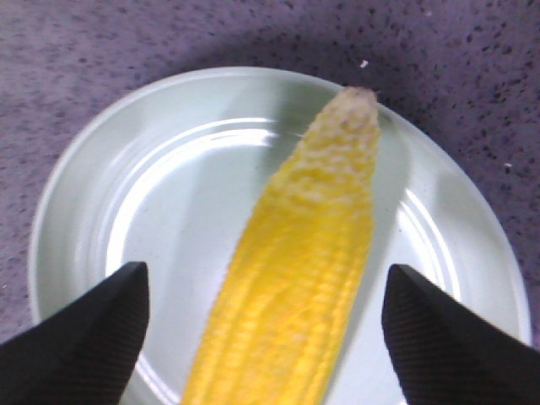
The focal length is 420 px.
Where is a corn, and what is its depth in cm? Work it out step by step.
Pixel: (303, 261)
Edges: (242, 236), (361, 277)
Span in pixels = √((361 - 242)² + (277 - 236)²) = 126 px
Physical span ≈ 3.8 cm
Depth = focal length · physical span / span in pixels = 420 · 3.8 / 126 = 12.7 cm
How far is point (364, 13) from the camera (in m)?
0.150
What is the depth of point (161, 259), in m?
0.191
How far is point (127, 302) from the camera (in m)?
0.100
